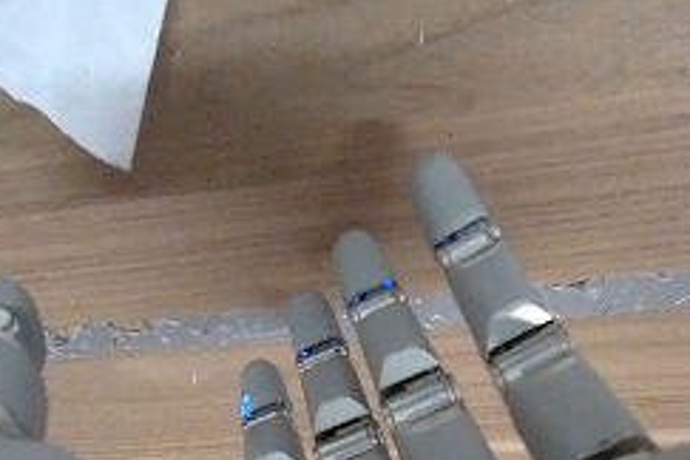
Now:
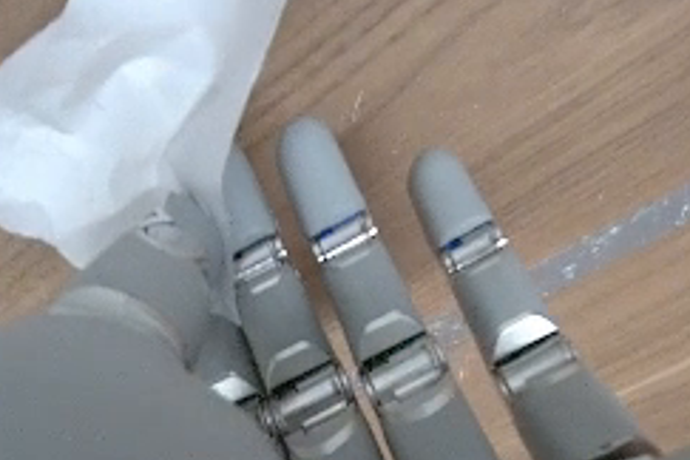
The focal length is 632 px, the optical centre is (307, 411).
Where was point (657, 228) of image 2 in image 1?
hidden
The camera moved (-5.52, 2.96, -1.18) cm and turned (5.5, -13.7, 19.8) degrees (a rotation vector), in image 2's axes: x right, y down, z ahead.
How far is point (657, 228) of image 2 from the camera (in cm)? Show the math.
Same point in image 1: hidden, so can't triangulate
Depth ≈ 23.2 cm
